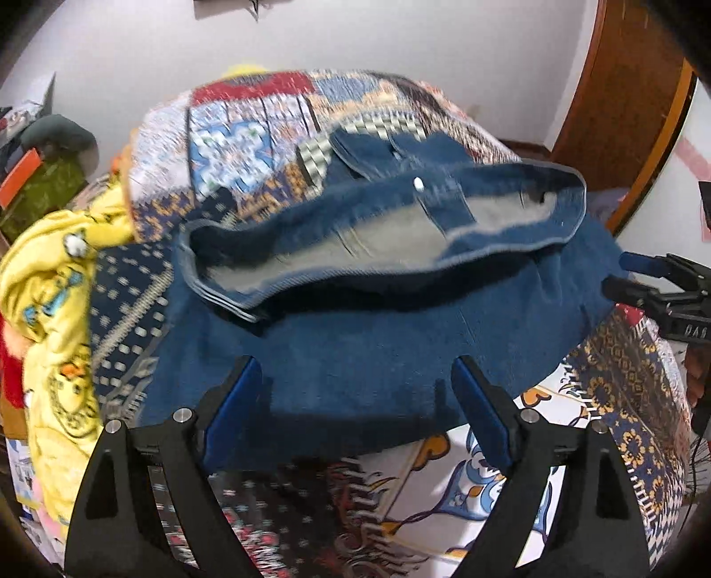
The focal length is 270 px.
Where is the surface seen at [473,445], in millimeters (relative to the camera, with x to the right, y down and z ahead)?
(77, 105, 146)

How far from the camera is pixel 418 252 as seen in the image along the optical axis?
0.655ft

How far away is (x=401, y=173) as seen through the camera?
226mm

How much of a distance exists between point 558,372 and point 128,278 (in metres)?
0.43

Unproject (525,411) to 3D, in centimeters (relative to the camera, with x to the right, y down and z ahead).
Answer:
(5.4, 4.0, 6.9)

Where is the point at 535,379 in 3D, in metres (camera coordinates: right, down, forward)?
(0.133, 0.069, 0.163)

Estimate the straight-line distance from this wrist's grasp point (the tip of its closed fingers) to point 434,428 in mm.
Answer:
67

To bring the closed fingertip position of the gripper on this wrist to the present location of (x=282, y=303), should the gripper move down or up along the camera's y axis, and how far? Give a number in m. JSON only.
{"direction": "up", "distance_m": 0.023}

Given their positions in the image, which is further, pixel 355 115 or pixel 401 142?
pixel 355 115

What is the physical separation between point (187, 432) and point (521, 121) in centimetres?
221.9

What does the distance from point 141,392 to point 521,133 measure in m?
2.31

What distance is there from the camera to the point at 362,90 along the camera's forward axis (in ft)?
1.38

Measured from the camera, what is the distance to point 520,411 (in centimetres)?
6.9

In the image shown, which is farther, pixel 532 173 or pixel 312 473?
pixel 532 173

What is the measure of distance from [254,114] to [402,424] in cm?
47.9

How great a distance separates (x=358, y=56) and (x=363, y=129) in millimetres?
1048

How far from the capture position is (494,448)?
65 mm

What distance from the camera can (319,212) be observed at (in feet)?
0.68

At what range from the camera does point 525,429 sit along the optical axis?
6.1cm

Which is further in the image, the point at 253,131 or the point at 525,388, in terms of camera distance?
the point at 253,131

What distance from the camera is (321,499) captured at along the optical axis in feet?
0.45

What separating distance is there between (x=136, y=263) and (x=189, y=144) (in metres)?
0.21

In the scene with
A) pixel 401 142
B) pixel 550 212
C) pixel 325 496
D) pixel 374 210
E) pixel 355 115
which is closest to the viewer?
pixel 325 496

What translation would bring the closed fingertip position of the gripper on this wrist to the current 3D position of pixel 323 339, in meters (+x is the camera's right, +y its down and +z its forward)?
(-0.019, -0.003, 0.029)

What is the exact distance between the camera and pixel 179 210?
32.1 centimetres

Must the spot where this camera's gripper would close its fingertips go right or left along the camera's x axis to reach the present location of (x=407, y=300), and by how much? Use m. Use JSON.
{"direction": "right", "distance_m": 0.034}

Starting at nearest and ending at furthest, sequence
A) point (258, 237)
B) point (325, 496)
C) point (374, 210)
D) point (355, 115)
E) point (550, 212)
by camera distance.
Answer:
point (325, 496) → point (258, 237) → point (374, 210) → point (550, 212) → point (355, 115)
